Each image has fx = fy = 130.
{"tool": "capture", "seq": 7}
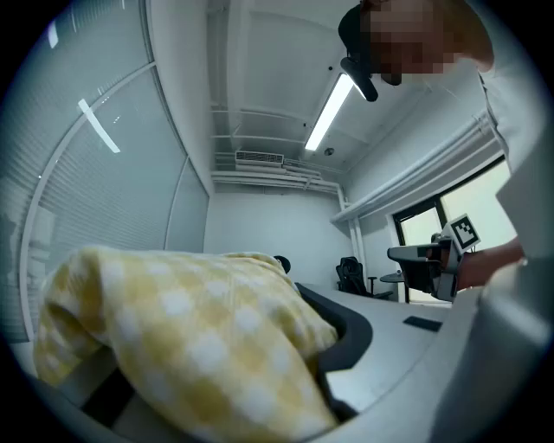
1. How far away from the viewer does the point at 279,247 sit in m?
2.62
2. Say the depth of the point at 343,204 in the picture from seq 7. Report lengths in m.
2.70
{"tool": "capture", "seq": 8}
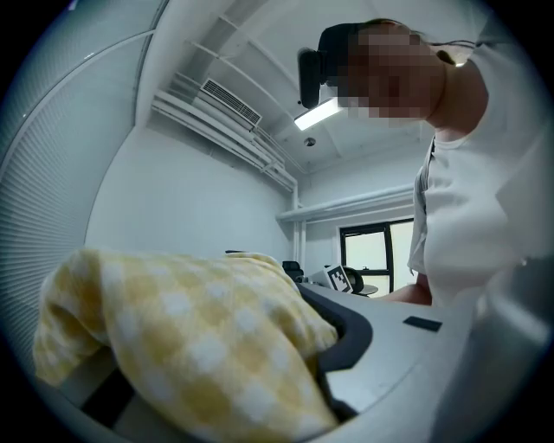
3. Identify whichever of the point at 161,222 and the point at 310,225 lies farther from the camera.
point at 310,225
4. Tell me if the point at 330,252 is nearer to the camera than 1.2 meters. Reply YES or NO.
NO
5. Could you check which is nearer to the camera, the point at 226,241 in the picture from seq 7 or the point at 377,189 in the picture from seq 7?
point at 377,189 in the picture from seq 7
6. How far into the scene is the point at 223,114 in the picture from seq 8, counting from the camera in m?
1.40
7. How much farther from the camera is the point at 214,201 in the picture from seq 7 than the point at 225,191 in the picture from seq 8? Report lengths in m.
0.64
